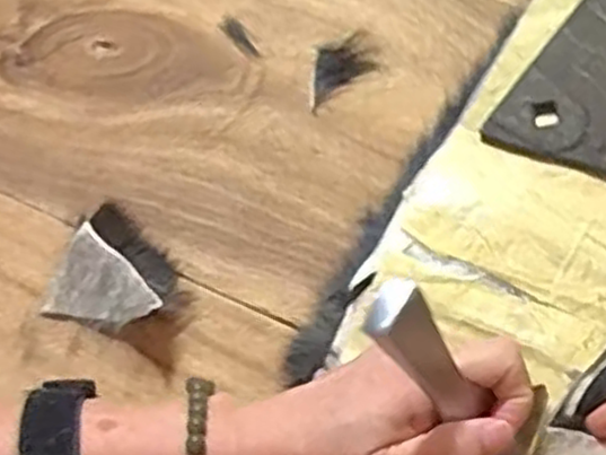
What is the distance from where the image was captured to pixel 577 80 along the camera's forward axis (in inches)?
17.36

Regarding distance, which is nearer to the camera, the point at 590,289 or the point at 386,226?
the point at 590,289

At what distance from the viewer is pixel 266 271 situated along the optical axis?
1.444ft

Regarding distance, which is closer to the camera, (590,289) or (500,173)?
(590,289)

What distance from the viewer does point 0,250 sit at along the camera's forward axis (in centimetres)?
46.8

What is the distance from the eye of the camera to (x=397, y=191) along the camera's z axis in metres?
0.44

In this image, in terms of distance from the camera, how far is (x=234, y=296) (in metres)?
0.44

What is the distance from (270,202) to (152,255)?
0.223 ft

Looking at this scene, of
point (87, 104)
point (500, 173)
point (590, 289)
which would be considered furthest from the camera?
point (87, 104)

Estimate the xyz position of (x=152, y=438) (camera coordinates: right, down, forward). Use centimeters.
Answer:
(-5.8, 8.4, 32.7)

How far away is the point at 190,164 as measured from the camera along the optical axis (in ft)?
1.55

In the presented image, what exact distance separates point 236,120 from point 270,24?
0.07 meters

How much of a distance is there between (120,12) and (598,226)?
30.0cm

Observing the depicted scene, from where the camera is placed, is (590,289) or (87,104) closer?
(590,289)

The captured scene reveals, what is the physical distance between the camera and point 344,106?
46.9cm

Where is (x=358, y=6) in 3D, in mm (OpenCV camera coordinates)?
(34, -126, 492)

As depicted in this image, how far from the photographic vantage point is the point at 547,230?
405 mm

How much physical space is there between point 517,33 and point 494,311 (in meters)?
0.17

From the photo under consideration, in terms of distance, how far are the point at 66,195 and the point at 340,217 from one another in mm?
150

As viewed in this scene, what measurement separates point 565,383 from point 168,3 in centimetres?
31.4

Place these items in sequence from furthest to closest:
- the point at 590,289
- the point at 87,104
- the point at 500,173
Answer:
1. the point at 87,104
2. the point at 500,173
3. the point at 590,289

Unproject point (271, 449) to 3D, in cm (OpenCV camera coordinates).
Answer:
(-1.3, 8.9, 32.5)

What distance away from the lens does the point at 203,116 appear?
1.577ft
